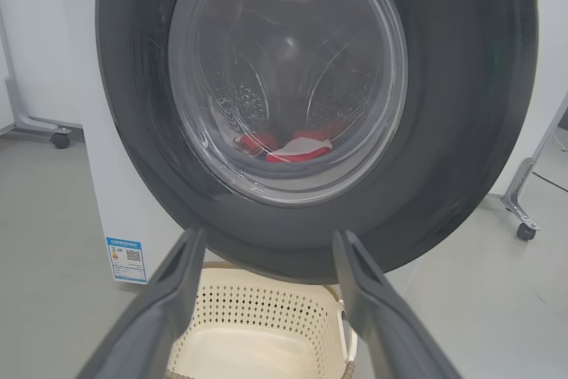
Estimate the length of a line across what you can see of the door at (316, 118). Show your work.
Physical size ≈ 45.4 cm
Opposite edges: (114, 118), (524, 118)
Size in pixels = 524 - 114 = 410 px
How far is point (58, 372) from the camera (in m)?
0.51
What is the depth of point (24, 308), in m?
0.60
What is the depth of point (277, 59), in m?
0.47
